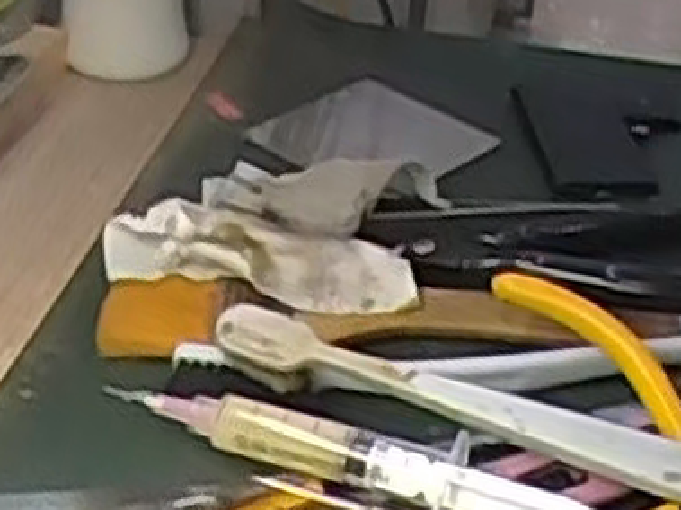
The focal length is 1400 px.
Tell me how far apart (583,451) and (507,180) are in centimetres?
15.2

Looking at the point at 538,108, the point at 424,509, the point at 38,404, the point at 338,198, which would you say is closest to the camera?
the point at 424,509

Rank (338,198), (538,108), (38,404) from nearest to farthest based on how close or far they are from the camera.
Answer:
(38,404)
(338,198)
(538,108)

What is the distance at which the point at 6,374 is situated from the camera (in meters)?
0.384

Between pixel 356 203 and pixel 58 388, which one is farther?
pixel 356 203

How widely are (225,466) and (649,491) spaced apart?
0.104 metres

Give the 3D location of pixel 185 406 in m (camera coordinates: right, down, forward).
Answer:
(-0.039, 0.039, 0.357)

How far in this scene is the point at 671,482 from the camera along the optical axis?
335 millimetres

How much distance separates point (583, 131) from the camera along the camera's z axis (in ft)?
1.653

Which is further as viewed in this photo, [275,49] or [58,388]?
[275,49]

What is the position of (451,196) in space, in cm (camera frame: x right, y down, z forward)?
(3.6, -1.9, 45.7)

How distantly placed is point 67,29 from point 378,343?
7.94 inches

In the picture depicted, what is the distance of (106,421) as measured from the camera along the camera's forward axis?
365 mm

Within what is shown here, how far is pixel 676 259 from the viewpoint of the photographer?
442 mm

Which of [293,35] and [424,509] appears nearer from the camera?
[424,509]

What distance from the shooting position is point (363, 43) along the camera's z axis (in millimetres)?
558

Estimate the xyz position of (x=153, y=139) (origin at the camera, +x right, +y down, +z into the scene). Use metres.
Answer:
(-0.065, -0.041, 0.491)

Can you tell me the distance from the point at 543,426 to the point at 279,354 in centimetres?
6.9

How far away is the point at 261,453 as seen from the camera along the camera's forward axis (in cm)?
34.7

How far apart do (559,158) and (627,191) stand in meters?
0.029

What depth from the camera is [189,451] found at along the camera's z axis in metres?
0.355

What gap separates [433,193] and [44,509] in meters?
0.172

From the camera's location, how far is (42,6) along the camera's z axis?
1.731ft
